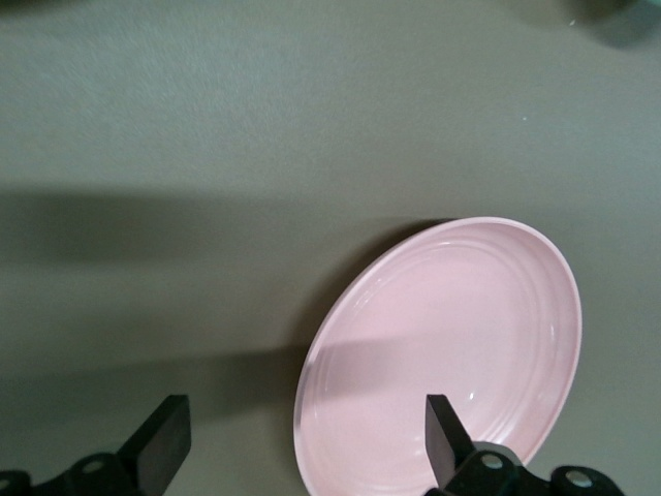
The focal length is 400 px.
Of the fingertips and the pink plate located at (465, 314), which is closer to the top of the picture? the pink plate located at (465, 314)
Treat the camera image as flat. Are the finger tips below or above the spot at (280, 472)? above
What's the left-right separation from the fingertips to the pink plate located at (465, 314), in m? right: 0.090m
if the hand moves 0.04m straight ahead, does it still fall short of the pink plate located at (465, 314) yes
